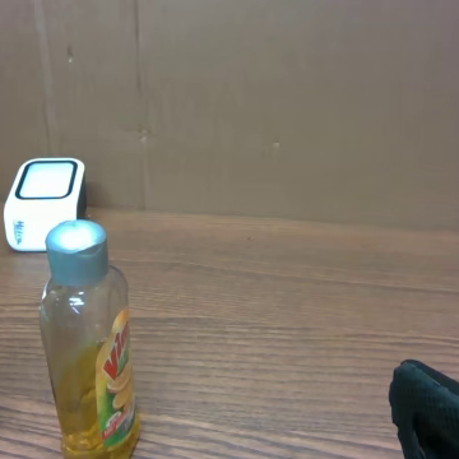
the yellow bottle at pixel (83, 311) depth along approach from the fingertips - 10.6 cm
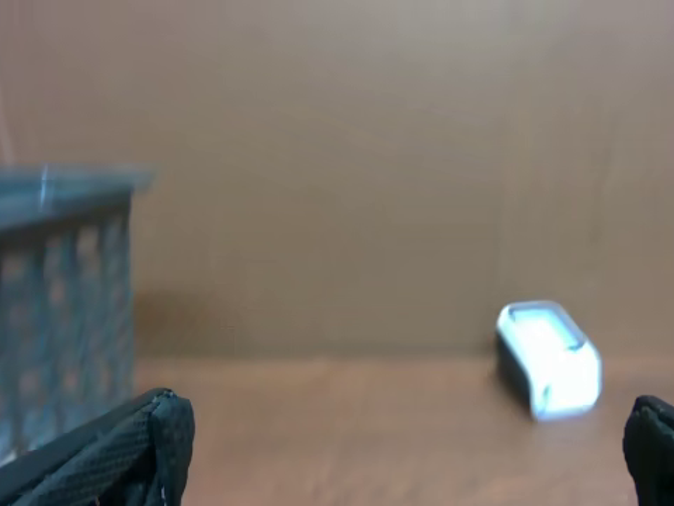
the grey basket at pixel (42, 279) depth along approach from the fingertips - 17.1 cm
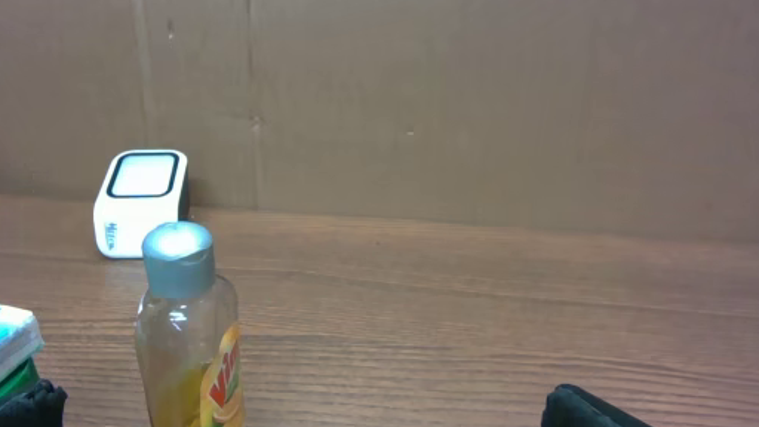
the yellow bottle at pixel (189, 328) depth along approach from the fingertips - 10.6 cm
